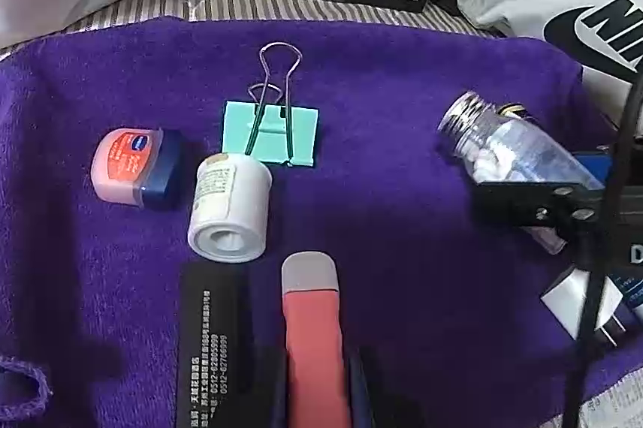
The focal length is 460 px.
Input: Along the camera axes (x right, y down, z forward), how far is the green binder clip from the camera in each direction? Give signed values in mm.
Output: (-19, -50, 201)
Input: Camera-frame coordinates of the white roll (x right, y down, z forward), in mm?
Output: (-30, -11, 157)
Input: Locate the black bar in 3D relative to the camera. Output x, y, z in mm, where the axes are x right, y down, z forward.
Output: (-36, 34, 145)
